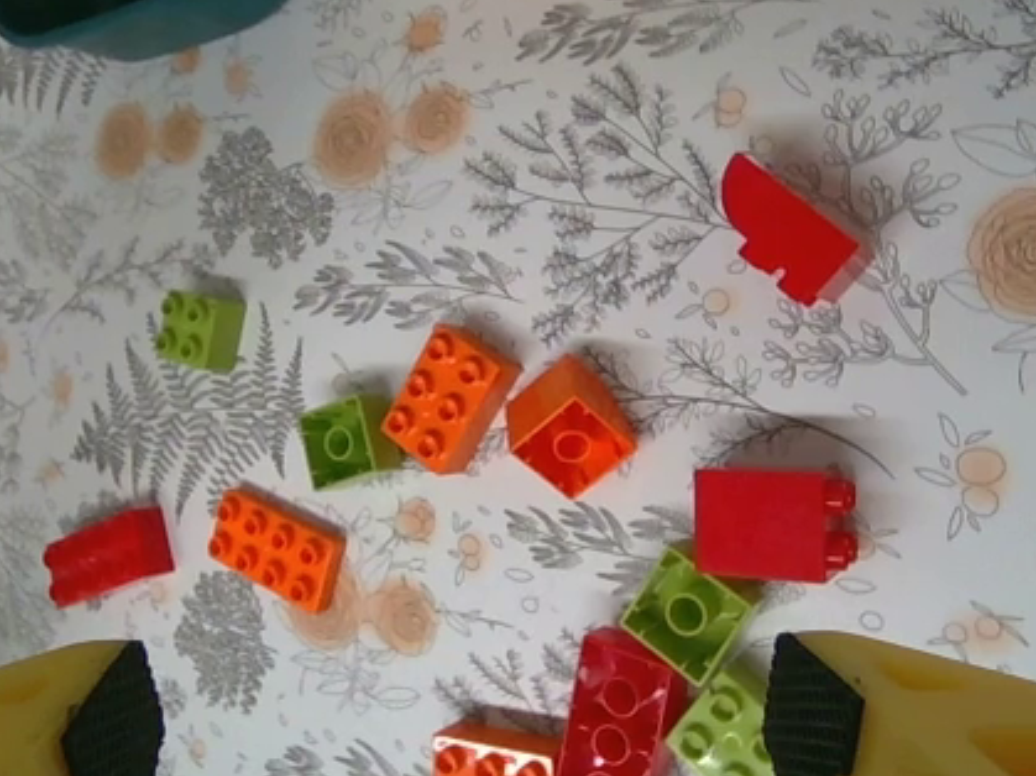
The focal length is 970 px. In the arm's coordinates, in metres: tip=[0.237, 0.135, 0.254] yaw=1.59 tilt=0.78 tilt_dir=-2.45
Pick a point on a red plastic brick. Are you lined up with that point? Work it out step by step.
Red plastic brick: at (772, 525)
Where the gripper would land if lowered vertically: (867, 517)
Gap right in the picture ~ -0.022 m
Gap up in the picture ~ -0.001 m
Picture right, in the arm's axes = (cos(yaw), sin(yaw)) = (cos(1.59), sin(1.59)) = (-0.019, 1.000)
Picture up, in the arm's axes = (-sin(yaw), cos(yaw)) = (-1.000, -0.019)
Move = gap right * picture right + gap up * picture up = -0.022 * (-0.019, 1.000) + (-0.001) * (-1.000, -0.019) = (0.001, -0.022) m
Goal = tip + move = (0.237, 0.135) + (0.001, -0.022) = (0.238, 0.113) m
Length of the move = sqrt(0.001**2 + (-0.022)**2) = 0.022 m
Lined up (within 0.02 m)? 0.022 >= 0.02, so no
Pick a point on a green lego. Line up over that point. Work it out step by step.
Green lego: at (688, 616)
Where the gripper would land if lowered vertically: (867, 517)
Gap right in the picture ~ -0.054 m
Gap up in the picture ~ -0.031 m
Picture right, in the arm's axes = (cos(yaw), sin(yaw)) = (cos(1.59), sin(1.59)) = (-0.019, 1.000)
Picture up, in the arm's axes = (-sin(yaw), cos(yaw)) = (-1.000, -0.019)
Move = gap right * picture right + gap up * picture up = -0.054 * (-0.019, 1.000) + (-0.031) * (-1.000, -0.019) = (0.032, -0.053) m
Goal = tip + move = (0.237, 0.135) + (0.032, -0.053) = (0.269, 0.082) m
Length of the move = sqrt(0.032**2 + (-0.053)**2) = 0.062 m
Lined up already (within 0.02 m)? 0.062 >= 0.02, so no
